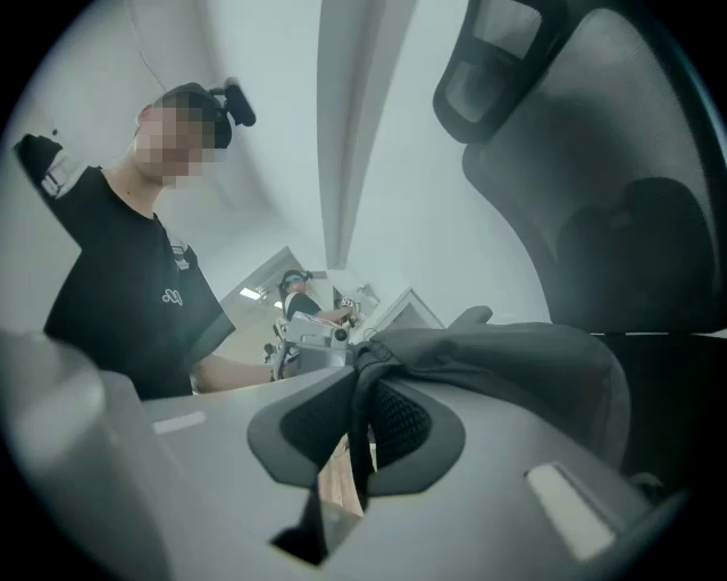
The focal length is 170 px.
Q: depth from camera for the surface at 293,146
Measure in centimeters. Just the number.
A: 72.6
Q: Camera distance of the surface at 473,226? Measure in centimeters. Just the number.
A: 52.8
Q: Determine whether the surface at 265,217 is located at a distance greater than 500 cm from the camera. True or false?
A: false
Q: Am I right that the surface at 320,176 is closer to the camera than the surface at 492,255, or not? True or false?
A: false
Q: What depth does the camera see the surface at 354,419 at? Measure in centimeters. Just the number.
A: 9.3
